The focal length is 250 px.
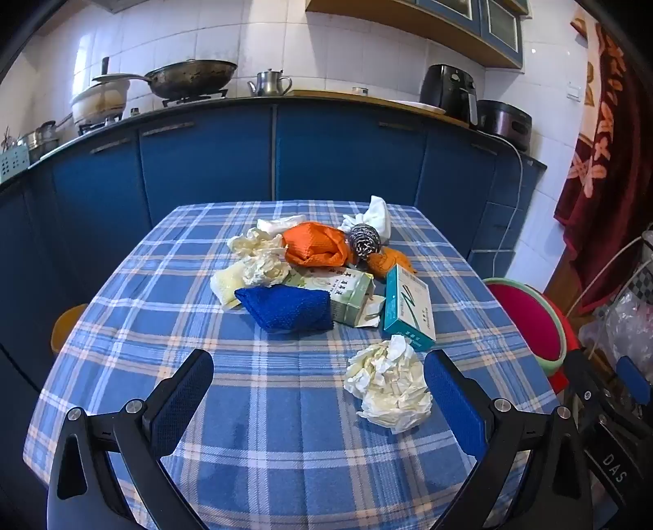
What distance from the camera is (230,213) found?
1.481 ft

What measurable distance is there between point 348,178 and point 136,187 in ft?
2.03

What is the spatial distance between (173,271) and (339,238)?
0.22 meters

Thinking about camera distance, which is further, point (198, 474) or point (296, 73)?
point (296, 73)

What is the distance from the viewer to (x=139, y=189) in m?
0.54

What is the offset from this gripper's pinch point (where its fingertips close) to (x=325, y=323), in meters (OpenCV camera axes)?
(0.004, 0.005, 0.096)

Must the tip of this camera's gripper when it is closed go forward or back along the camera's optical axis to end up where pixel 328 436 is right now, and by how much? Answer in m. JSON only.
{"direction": "forward", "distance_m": 0.022}

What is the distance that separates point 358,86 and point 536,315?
1140 mm

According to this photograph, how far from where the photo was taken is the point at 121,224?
576mm

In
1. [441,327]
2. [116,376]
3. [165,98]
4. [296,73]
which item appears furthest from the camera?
[296,73]

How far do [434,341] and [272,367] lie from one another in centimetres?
14.5

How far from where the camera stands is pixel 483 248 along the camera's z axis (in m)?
1.00

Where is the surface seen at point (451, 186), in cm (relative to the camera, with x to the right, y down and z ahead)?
(46.6, -32.8, 77.1)

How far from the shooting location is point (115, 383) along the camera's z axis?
0.511ft

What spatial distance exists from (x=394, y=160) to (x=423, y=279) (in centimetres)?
51.7

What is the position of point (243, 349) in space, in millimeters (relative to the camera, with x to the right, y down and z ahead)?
(-68, 63, 210)

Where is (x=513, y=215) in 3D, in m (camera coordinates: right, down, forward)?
(0.924, -0.304, 0.922)

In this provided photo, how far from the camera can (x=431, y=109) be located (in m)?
0.67

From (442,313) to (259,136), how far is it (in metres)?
0.59

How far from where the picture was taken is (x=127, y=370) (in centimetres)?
17.0

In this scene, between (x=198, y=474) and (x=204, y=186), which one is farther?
(x=204, y=186)

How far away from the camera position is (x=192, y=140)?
519 mm

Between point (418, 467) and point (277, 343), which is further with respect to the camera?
point (277, 343)

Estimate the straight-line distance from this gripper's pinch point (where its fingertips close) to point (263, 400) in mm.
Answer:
83

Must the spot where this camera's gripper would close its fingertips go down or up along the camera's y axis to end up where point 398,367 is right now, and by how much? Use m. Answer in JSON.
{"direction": "down", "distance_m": 0.022}

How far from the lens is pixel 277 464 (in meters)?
0.13

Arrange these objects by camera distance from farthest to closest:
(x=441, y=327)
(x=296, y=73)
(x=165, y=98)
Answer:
(x=296, y=73) > (x=165, y=98) > (x=441, y=327)
